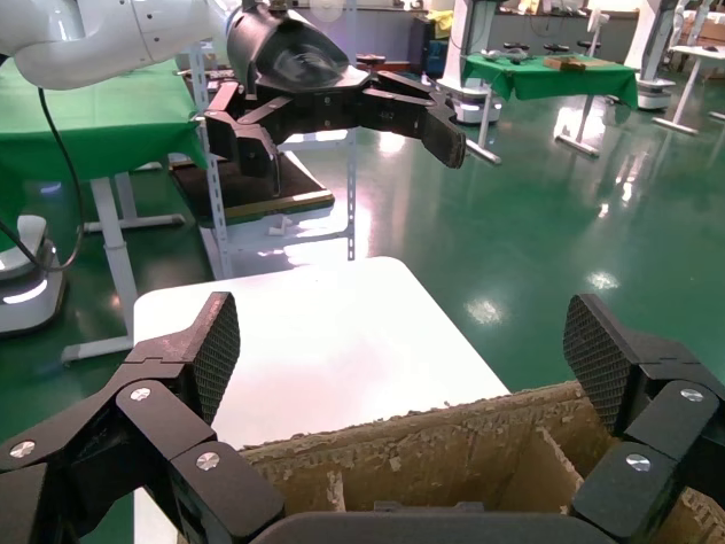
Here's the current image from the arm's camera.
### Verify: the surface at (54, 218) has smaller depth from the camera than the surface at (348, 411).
No.

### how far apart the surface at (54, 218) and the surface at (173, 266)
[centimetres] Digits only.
79

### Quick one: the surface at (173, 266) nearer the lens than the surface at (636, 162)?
Yes.

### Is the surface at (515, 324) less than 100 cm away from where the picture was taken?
No.

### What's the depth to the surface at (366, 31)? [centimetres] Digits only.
459

